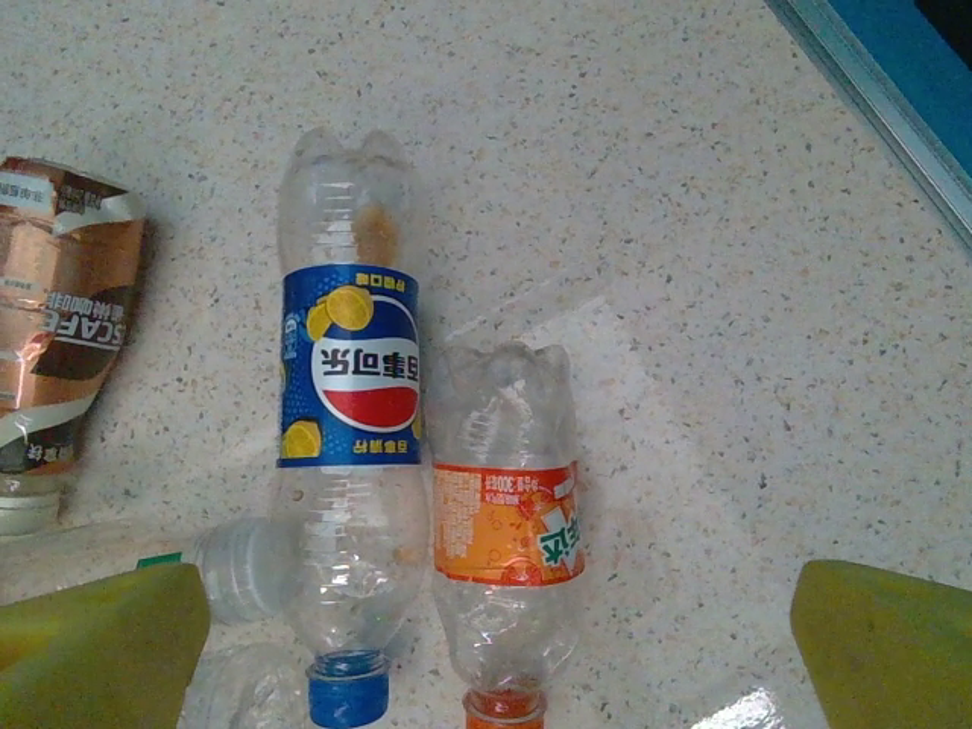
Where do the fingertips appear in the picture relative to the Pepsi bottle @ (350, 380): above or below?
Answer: below
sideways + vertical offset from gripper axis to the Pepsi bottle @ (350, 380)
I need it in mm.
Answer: left: 53, down: 29
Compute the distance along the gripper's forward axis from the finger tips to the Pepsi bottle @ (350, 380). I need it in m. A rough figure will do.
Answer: 0.13
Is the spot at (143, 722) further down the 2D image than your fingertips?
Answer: yes
